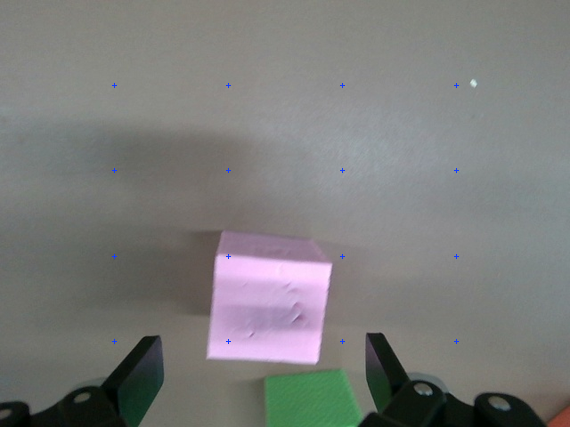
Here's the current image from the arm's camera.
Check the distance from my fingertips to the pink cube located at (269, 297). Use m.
Approx. 0.031m.

